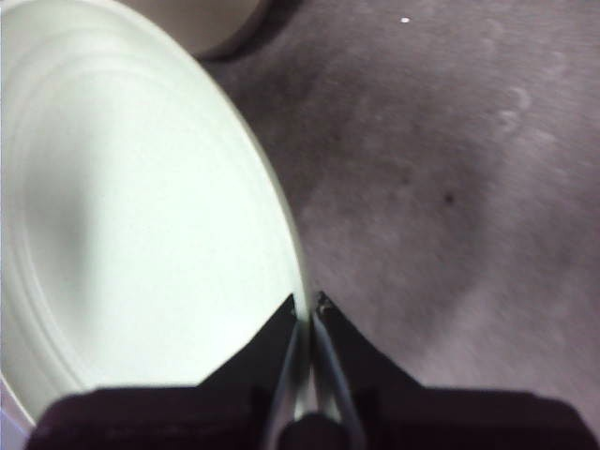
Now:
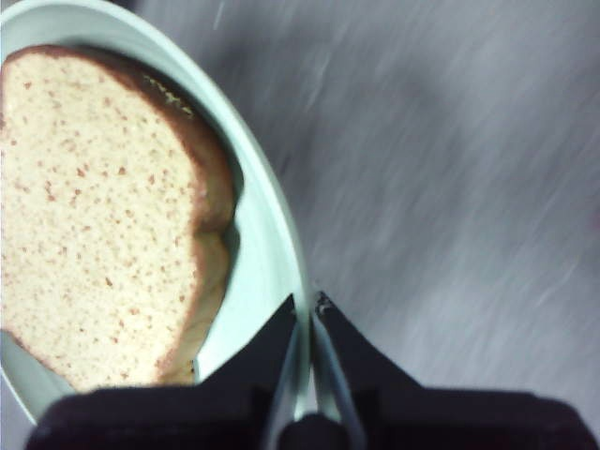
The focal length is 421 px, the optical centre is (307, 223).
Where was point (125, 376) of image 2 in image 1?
hidden
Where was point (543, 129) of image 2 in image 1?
out of view
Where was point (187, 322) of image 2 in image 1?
hidden
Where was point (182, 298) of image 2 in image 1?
hidden
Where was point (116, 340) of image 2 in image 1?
hidden
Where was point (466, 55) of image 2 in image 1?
out of view
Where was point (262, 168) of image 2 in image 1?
moved
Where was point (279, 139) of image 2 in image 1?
[442, 169]
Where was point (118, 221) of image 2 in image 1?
hidden
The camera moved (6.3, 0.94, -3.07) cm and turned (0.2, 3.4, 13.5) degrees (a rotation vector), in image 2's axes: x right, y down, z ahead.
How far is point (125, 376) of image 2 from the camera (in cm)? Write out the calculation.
Match in image 1: hidden, so can't triangulate
Estimated depth ≈ 17.9 cm
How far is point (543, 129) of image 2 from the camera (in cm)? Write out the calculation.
Match in image 1: out of view, so can't triangulate
Estimated depth ≈ 19.9 cm
